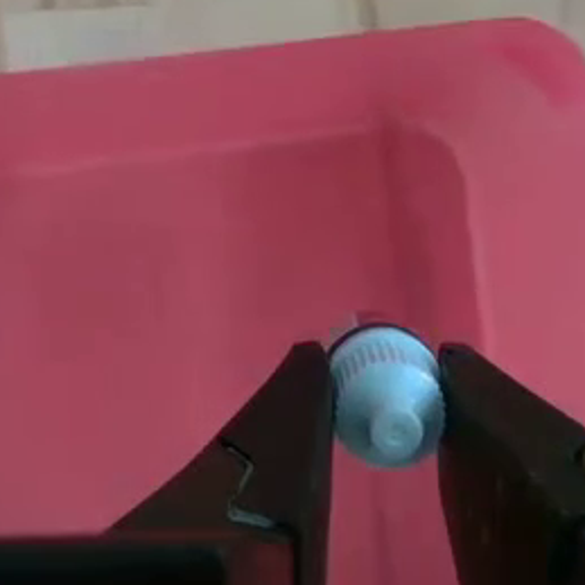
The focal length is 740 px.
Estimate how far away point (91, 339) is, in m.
0.197
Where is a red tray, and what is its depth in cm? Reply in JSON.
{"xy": [62, 242], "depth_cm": 19.6}
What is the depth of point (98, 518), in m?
0.198
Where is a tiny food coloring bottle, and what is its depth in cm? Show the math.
Pixel: (380, 396)
Edge pixels: (383, 325), (393, 467)
Size in the image = sqrt((393 - 383)^2 + (467 - 325)^2) = 142 px
Real size: about 2.0 cm
Depth = focal length * real size / size in the image = 740 * 2.0 / 142 = 10.4 cm
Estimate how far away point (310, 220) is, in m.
0.203
